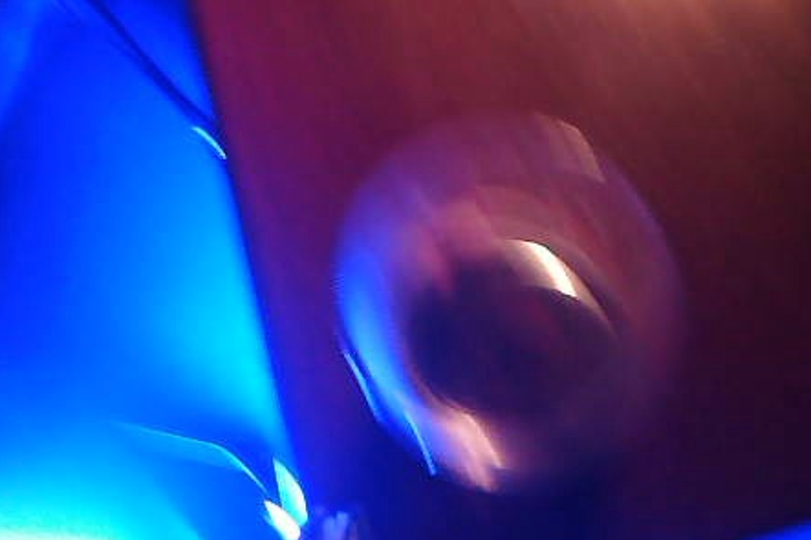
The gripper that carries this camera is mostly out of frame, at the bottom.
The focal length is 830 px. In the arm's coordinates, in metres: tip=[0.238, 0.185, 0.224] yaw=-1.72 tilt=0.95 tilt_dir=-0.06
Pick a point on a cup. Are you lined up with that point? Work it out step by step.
Cup: pixel (506, 306)
Where the gripper would land, going straight down: (465, 538)
Gap right in the image ≈ 0.014 m
Gap up in the image ≈ 0.072 m
Image right, in the arm's axes = (cos(yaw), sin(yaw)) = (cos(-1.72), sin(-1.72)) = (-0.149, -0.989)
Image up, in the arm's axes = (-sin(yaw), cos(yaw)) = (0.989, -0.149)
Move = gap right × image right + gap up × image up = 0.014 × (-0.149, -0.989) + 0.072 × (0.989, -0.149) = (0.069, -0.025) m
Goal = tip + move = (0.238, 0.185) + (0.069, -0.025) = (0.307, 0.160) m
Distance to move = √(0.069² + (-0.025)²) = 0.073 m
Lined up (within 0.02 m)? 0.073 ≥ 0.02, so no
